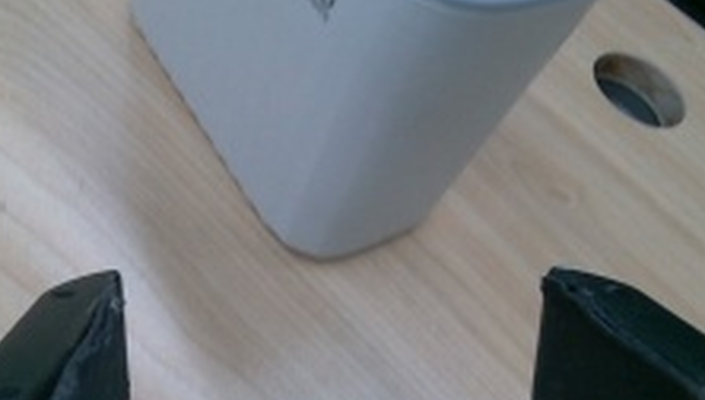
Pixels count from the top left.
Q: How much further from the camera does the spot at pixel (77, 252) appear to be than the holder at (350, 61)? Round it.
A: 4 centimetres
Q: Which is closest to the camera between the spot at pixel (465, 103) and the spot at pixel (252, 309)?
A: the spot at pixel (465, 103)
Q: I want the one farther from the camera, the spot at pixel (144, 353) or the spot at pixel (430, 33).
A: the spot at pixel (144, 353)
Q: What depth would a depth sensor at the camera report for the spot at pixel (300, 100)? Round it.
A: 19 centimetres
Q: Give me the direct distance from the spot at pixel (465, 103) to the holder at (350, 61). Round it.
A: 3 centimetres
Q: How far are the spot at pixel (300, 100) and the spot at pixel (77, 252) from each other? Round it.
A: 9 centimetres
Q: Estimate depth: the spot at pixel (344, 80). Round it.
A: 17 centimetres
